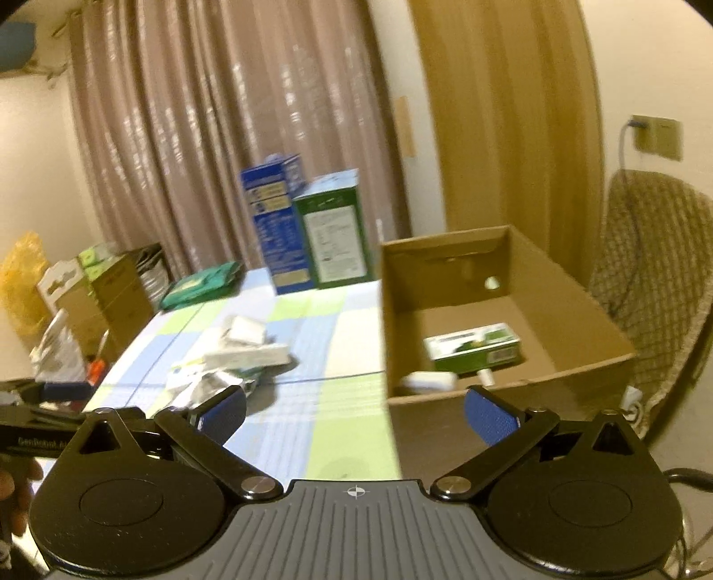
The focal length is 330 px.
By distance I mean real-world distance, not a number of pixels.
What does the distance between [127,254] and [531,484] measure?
5.552 feet

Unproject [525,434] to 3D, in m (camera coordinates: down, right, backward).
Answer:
(0.032, 0.043, -0.072)

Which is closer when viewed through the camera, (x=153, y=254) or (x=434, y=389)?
(x=434, y=389)

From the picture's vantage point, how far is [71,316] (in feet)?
3.36

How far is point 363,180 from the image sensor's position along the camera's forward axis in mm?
1506

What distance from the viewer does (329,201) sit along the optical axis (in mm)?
603

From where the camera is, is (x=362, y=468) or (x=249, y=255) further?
(x=249, y=255)

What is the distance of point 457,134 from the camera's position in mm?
683

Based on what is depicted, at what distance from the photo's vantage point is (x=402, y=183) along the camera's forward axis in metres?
1.51

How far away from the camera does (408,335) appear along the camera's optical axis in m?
0.50

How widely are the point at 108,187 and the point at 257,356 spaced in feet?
6.22

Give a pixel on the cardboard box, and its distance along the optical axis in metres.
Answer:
(575, 312), 0.303 metres

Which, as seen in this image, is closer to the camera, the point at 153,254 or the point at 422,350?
the point at 422,350

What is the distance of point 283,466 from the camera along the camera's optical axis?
0.34m

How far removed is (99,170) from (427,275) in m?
2.07

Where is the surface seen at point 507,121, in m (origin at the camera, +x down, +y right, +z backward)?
(-0.452, 0.368, -0.655)

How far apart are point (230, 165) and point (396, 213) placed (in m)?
0.85

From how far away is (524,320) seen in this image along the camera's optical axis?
0.47m
